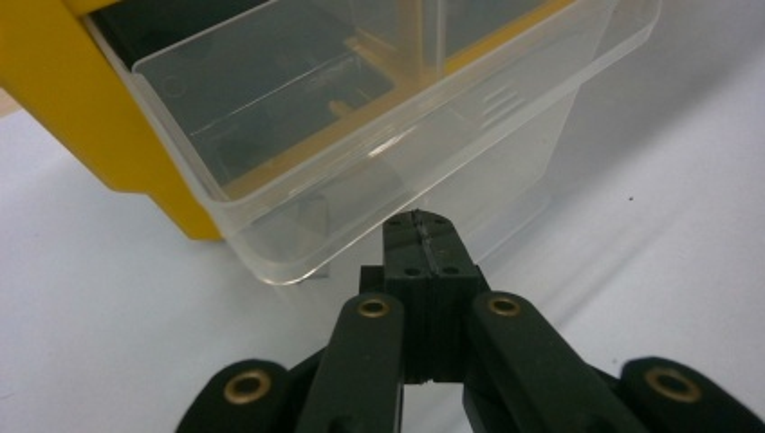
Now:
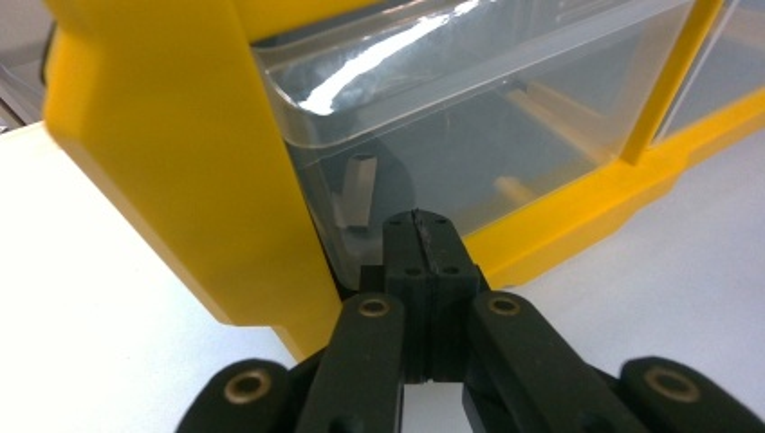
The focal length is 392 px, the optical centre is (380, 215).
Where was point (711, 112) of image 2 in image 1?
[479, 40]
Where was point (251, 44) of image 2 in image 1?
[78, 16]
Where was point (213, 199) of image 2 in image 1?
[78, 101]
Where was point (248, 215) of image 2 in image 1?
[102, 112]
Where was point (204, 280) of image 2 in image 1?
[87, 154]
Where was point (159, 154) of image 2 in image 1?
[39, 75]
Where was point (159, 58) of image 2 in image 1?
[25, 25]
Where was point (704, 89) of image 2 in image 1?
[465, 23]
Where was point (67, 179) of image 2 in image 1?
out of view
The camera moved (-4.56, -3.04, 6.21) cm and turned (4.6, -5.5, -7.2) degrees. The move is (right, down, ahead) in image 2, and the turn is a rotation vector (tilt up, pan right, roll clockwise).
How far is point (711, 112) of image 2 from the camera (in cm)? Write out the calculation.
In image 1: (479, 40)
Lens distortion: small
Corrected for the turn = (479, 40) rotated by (-4.6, 5.5, 7.2) degrees = (536, 88)
Shift in x = 536 − 711 = -175 px
Pixels from centre = 536 − 380 = 156 px
Depth = (focal length × move right − pixels from centre × move ahead) / shift = (392 × (-4.56) − 156 × 6.21) / (-175) = (-1787.52 − 968.76) / (-175) = -2756.28 / (-175) = 15.8 cm
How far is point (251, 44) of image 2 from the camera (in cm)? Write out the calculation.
In image 1: (78, 16)
Lens distortion: small
Corrected for the turn = (78, 16) rotated by (-4.6, 5.5, 7.2) degrees = (166, 35)
Shift in x = 166 − 251 = -85 px
Pixels from centre = 166 − 380 = -214 px
Depth = (focal length × move right − pixels from centre × move ahead) / shift = (392 × (-4.56) − (-214) × 6.21) / (-85) = (-1787.52 − (-1328.94)) / (-85) = -458.58 / (-85) = 5.4 cm
